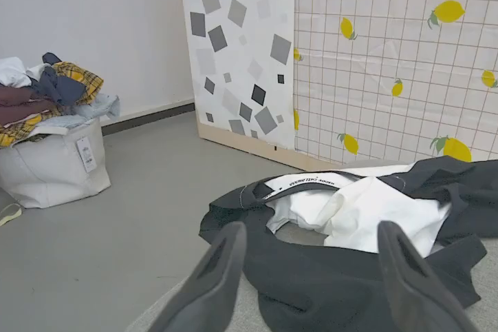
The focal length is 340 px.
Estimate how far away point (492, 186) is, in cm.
35.7
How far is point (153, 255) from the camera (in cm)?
95.9
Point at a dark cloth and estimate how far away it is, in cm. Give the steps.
Position in the image: (10, 102)
Endpoints: (4, 125), (7, 87)
Size in pixels = sqrt((7 - 4)**2 + (125 - 87)**2) = 38 px
Real size ~ 11.1 cm
Distance = focal length * real size / size in pixels = 340 * 11.1 / 38 = 99.3 cm
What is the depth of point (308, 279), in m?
0.28
